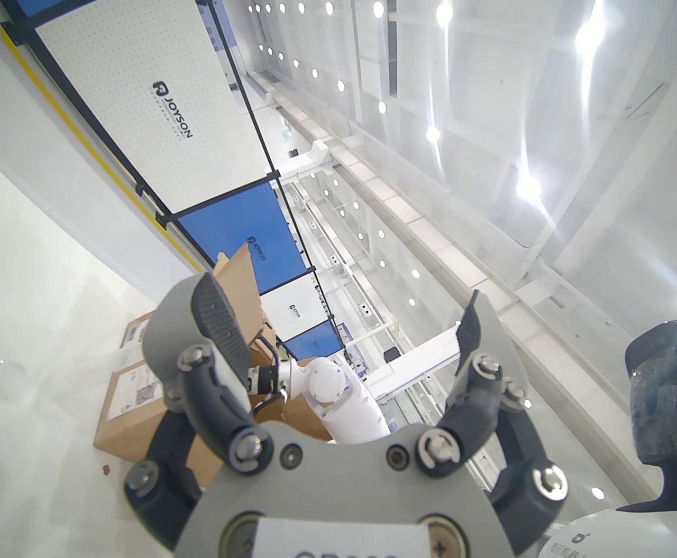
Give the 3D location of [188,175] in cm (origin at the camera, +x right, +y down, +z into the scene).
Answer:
(-136.9, -91.1, 214.5)

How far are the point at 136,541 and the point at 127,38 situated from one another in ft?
8.088

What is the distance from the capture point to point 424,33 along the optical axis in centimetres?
402.5

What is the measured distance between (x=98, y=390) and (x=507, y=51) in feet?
16.296

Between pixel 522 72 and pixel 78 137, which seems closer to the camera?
pixel 78 137

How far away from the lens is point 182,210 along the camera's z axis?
232.6 centimetres

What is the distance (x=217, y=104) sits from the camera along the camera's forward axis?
1.890 meters

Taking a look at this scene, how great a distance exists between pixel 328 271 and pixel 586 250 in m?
5.835

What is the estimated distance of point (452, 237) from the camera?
569.6 cm

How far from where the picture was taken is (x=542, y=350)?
13.769 ft

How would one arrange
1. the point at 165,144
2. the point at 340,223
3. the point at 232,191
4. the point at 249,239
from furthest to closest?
1. the point at 340,223
2. the point at 249,239
3. the point at 232,191
4. the point at 165,144

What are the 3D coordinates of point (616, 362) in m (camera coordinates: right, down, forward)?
(4.209, 1.294, 3.559)

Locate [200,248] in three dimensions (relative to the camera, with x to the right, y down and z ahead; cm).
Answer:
(-155.4, -33.6, 267.2)

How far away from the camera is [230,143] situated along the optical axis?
2123 millimetres

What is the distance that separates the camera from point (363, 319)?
7.270 meters

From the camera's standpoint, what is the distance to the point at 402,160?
593.0cm

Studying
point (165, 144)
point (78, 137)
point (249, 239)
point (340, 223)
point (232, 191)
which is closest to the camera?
point (78, 137)

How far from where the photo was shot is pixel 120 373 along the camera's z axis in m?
0.363

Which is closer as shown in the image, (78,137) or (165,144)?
(78,137)

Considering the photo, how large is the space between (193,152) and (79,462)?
2380 millimetres

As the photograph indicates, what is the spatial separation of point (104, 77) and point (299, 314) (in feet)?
11.536

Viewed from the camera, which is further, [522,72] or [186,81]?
[522,72]

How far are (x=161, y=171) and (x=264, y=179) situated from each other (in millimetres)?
869
